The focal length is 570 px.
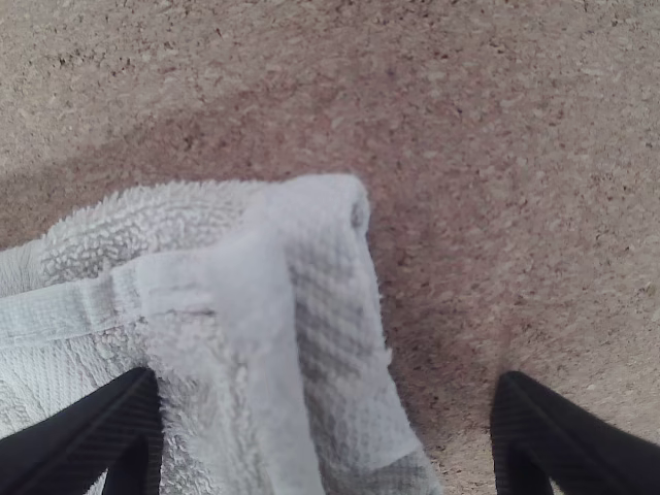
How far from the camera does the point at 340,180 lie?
0.307 feet

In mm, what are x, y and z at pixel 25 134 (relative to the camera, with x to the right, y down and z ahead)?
(-68, -28, 104)

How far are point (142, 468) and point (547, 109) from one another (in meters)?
0.094

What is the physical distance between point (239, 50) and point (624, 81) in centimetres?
7.2

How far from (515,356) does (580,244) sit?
24 mm

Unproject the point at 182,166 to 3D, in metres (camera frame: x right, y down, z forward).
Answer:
(-0.029, -0.017, 0.101)

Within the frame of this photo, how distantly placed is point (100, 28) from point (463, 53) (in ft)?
0.235

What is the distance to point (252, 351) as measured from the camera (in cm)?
9.2

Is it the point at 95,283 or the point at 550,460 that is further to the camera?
the point at 95,283

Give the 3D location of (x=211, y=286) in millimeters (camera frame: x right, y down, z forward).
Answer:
(-20, 4, 91)

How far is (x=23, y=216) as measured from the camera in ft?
0.352

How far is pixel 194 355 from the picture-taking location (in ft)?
0.312

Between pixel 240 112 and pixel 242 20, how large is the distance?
0.059 ft

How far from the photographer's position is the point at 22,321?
104mm

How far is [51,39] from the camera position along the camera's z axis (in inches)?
3.89

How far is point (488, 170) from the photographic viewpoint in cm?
9.5

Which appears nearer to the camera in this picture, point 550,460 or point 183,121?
point 550,460

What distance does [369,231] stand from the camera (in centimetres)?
9.9

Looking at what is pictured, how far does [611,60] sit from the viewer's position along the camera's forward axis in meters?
0.088

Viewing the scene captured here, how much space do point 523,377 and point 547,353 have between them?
0.013 meters

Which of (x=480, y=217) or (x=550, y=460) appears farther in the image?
(x=480, y=217)
